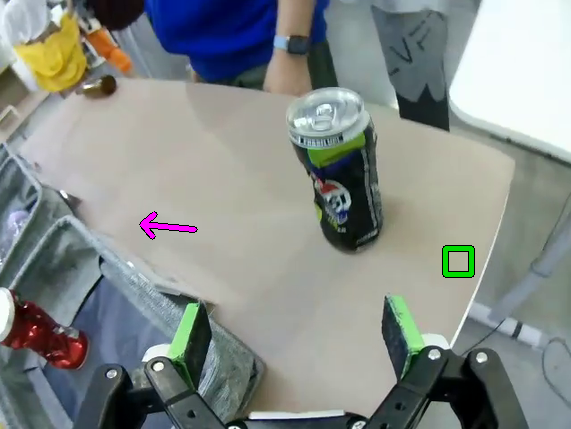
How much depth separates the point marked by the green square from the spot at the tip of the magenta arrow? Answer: It's 139 millimeters deeper.
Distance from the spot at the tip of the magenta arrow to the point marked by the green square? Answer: Looks like 360 millimeters.
